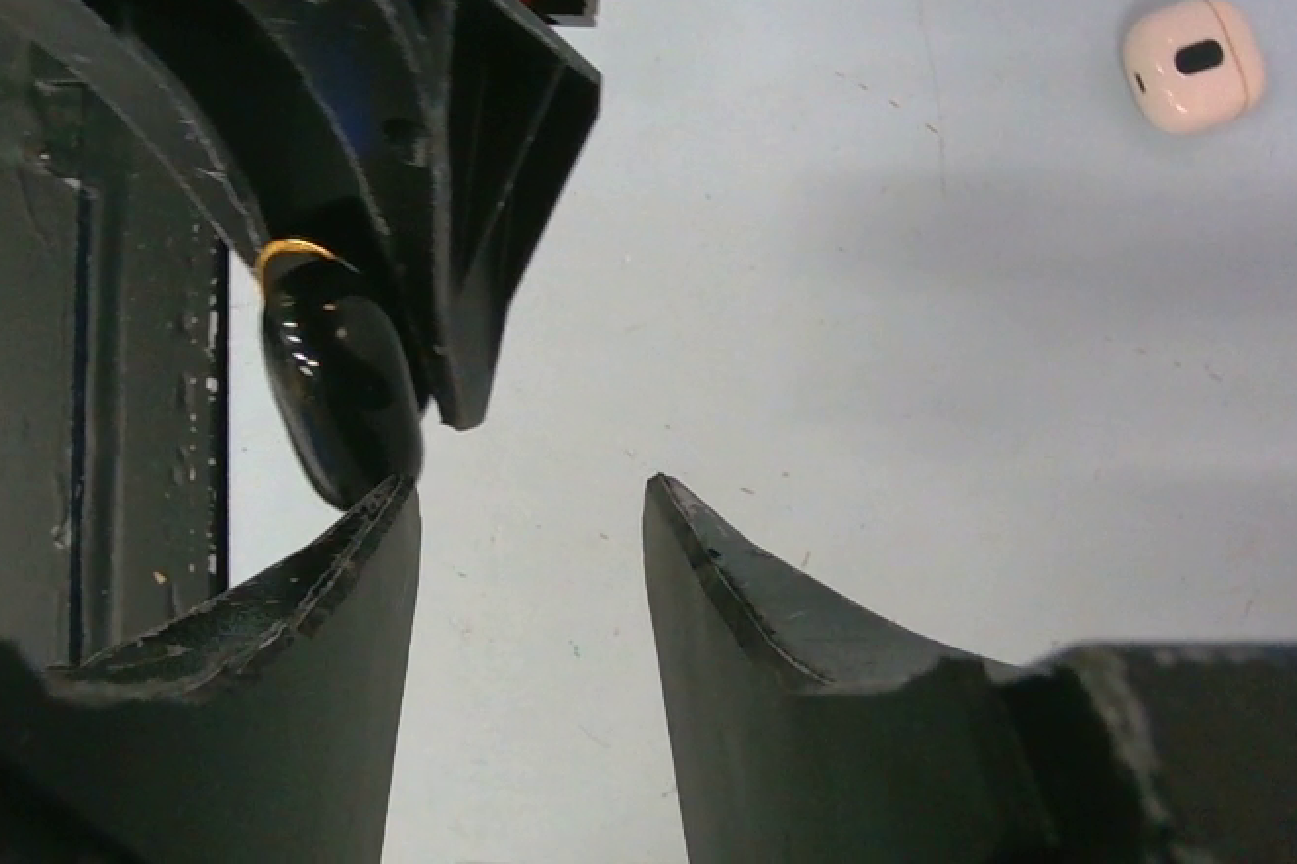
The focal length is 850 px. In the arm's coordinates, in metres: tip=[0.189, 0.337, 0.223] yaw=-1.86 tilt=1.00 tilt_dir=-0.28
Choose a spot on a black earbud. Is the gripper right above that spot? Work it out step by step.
Black earbud: at (334, 353)
Spot straight below the gripper: (536, 495)
Offset right in the image ≈ -0.033 m
Offset up in the image ≈ 0.024 m
Image right, in the arm's axes = (cos(yaw), sin(yaw)) = (cos(-1.86), sin(-1.86)) = (-0.285, -0.958)
Image up, in the arm's axes = (-sin(yaw), cos(yaw)) = (0.958, -0.285)
Move = offset right × image right + offset up × image up = -0.033 × (-0.285, -0.958) + 0.024 × (0.958, -0.285) = (0.032, 0.025) m
New position = tip + move = (0.189, 0.337) + (0.032, 0.025) = (0.221, 0.362) m
Distance to move = √(0.032² + 0.025²) = 0.041 m
Lined up (within 0.02 m)? 0.041 ≥ 0.02, so no
